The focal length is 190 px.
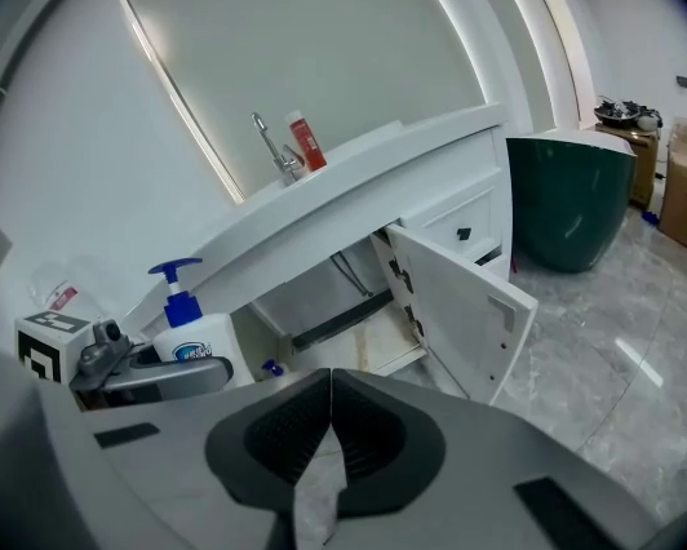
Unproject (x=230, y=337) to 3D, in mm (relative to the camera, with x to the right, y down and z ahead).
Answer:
(-96, 54, 149)

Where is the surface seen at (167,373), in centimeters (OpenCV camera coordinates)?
(-12.8, 7.4, 10.4)

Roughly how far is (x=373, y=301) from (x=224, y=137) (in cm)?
106.8

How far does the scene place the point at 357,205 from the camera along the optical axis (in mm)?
330

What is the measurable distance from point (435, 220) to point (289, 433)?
406mm

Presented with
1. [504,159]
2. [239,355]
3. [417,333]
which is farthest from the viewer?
[417,333]

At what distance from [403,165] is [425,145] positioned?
0.178 ft

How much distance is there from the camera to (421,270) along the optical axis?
12.83 inches

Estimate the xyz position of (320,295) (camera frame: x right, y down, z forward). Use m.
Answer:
(-0.113, 0.101, 0.968)

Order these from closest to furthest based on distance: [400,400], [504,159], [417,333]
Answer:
[400,400]
[504,159]
[417,333]

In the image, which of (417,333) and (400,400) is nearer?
(400,400)

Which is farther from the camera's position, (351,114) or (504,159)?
(351,114)

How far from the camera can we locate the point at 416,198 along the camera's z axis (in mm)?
350

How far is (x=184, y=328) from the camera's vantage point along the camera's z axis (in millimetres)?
128

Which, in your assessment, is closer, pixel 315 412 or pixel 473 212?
pixel 315 412

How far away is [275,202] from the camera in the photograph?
0.898ft

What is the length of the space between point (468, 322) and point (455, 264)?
0.096 m

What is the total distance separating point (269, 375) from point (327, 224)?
0.521m

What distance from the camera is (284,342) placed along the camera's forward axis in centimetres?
89.5

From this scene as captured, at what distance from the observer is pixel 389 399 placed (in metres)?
0.072

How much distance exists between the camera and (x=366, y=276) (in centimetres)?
97.4

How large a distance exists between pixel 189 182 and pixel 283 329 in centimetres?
82.8

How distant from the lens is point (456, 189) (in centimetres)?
35.8
